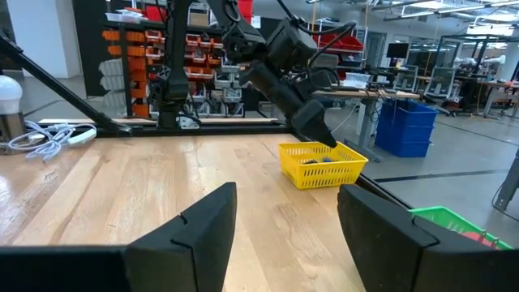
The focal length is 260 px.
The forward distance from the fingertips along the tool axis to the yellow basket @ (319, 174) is 13.3 in.
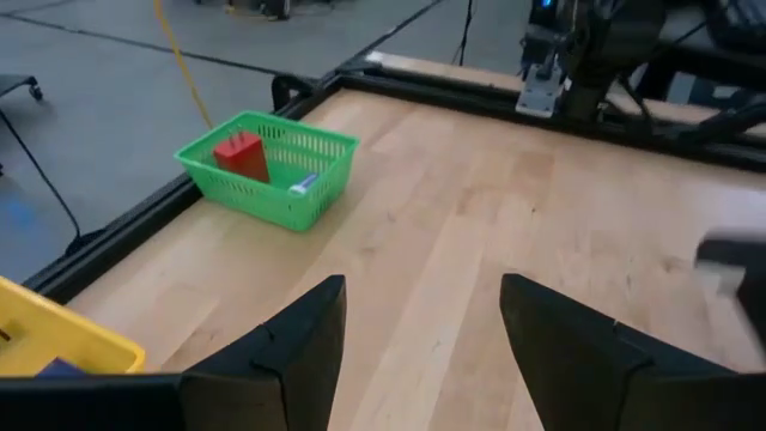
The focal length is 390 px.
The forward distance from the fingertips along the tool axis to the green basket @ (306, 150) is 13.5 in.
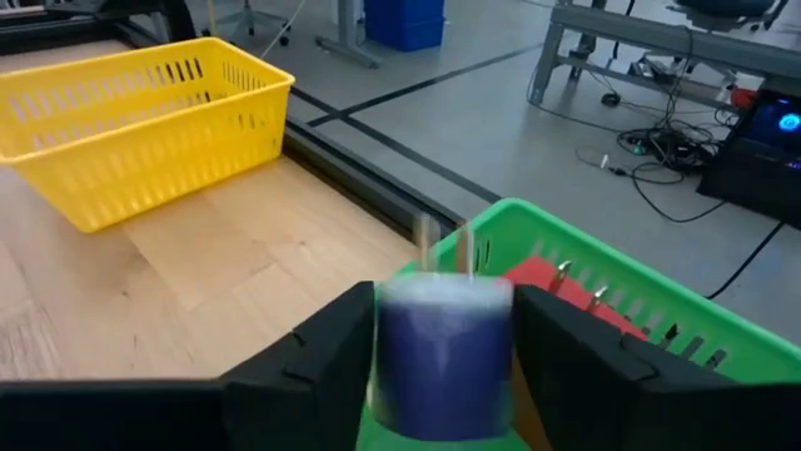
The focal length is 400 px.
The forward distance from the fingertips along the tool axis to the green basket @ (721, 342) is 0.3 in.
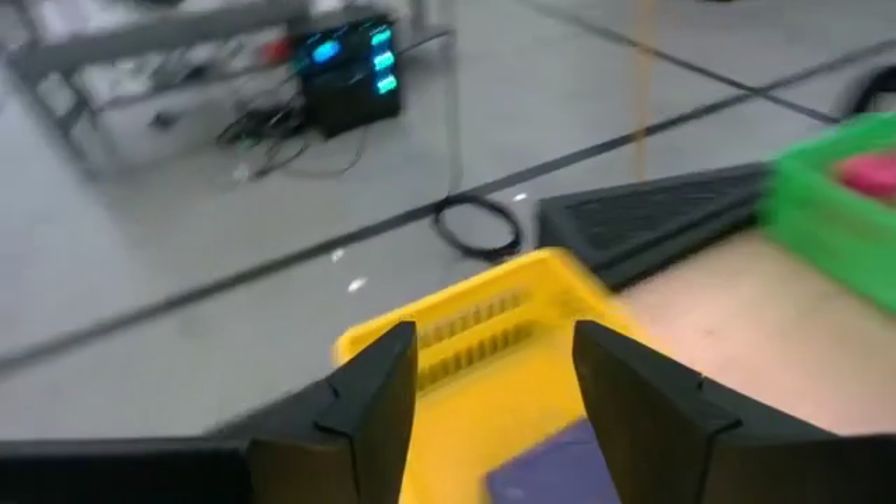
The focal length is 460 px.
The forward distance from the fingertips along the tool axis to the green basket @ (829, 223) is 6.1 in.
